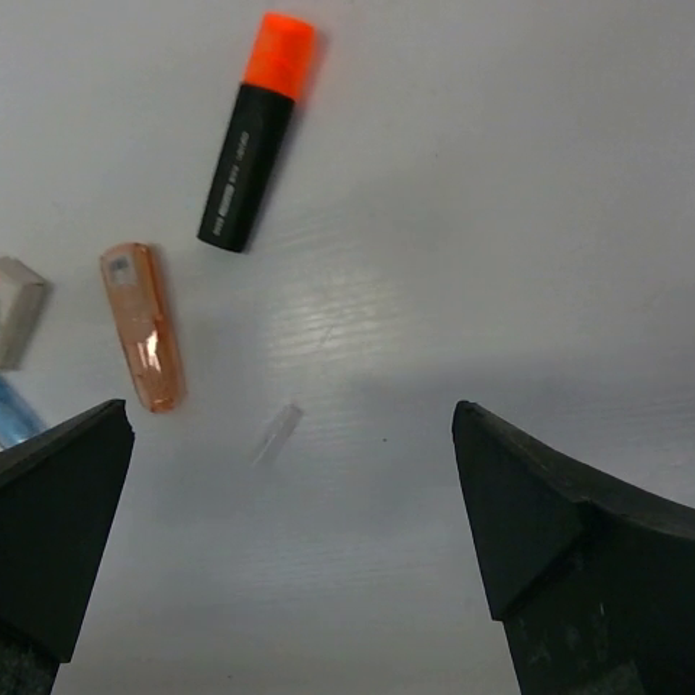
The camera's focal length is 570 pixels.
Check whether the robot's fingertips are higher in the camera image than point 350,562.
yes
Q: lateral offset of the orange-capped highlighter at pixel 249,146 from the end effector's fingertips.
2.3 cm to the left
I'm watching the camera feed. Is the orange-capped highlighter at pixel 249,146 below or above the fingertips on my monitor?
above
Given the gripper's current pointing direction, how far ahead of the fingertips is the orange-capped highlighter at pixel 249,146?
14.8 cm
